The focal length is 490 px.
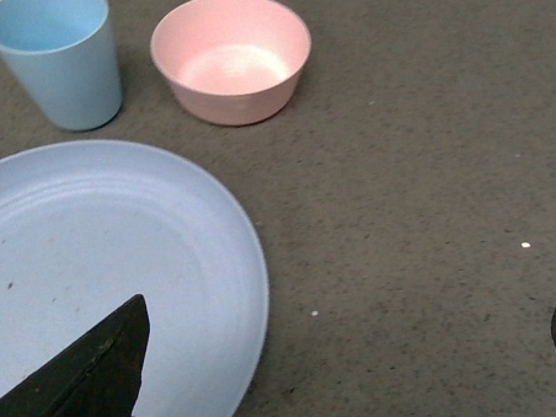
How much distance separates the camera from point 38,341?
276 mm

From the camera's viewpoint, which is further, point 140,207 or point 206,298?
point 140,207

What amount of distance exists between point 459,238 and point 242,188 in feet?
0.494

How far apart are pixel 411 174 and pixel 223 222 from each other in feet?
0.469

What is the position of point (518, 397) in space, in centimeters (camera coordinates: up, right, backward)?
(-10.5, 13.3, -26.5)

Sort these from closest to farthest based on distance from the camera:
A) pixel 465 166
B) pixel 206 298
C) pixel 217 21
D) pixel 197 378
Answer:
pixel 197 378, pixel 206 298, pixel 465 166, pixel 217 21

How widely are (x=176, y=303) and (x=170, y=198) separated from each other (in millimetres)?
70

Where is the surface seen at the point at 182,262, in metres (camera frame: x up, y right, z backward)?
(-0.033, -0.058, -0.301)

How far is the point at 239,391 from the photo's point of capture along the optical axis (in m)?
0.240

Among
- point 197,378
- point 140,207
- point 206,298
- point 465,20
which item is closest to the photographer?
point 197,378

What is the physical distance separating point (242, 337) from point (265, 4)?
0.885 ft

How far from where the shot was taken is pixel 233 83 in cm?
40.3

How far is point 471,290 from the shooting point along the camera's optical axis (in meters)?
0.300

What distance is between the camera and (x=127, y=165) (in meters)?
0.326

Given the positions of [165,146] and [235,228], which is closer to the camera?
[235,228]

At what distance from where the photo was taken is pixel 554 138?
1.234ft

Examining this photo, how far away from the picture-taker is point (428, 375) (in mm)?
271

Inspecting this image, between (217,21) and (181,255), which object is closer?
(181,255)

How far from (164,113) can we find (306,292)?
184mm

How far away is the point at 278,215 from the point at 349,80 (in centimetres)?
15.1

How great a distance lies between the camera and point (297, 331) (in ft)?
0.936

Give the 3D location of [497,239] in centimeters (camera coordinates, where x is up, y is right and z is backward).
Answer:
(-2.1, 14.7, -32.1)

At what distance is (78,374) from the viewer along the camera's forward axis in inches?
3.01
